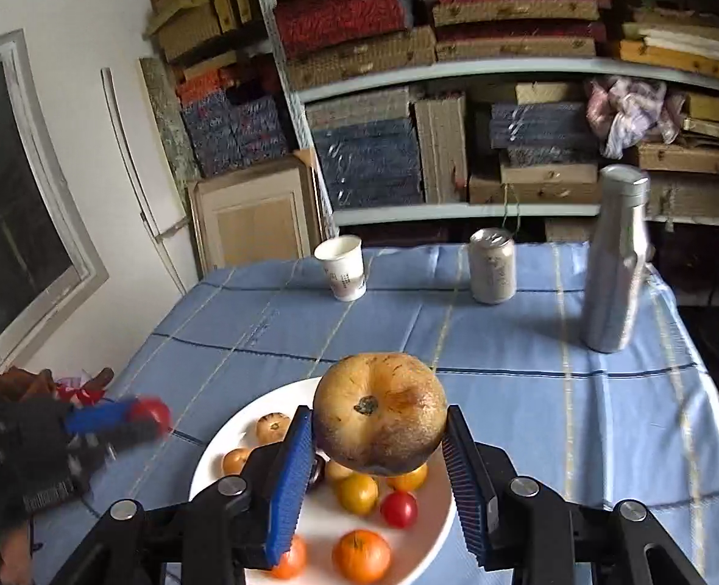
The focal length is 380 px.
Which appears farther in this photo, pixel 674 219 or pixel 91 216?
pixel 91 216

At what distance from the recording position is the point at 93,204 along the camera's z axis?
1.185 meters

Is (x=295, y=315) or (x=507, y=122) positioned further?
(x=507, y=122)

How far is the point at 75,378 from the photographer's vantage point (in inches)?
29.39

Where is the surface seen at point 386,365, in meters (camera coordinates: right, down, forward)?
(0.009, 0.023, 0.118)

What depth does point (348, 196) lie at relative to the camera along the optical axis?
147.5 cm

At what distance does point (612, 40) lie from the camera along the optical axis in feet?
2.574

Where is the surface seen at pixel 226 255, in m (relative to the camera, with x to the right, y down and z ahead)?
(-0.587, -0.170, 1.590)

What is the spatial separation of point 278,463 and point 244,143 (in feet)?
5.443

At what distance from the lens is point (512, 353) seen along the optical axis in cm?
41.5

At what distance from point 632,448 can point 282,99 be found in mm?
1543

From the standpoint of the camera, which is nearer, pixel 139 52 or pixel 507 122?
pixel 507 122

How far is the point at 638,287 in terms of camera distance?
12.70 inches

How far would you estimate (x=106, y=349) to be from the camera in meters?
1.232

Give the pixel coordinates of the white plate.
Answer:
(439,521)

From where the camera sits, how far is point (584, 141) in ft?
3.373

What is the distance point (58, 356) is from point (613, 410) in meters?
1.543

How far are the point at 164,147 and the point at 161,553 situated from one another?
178.1cm
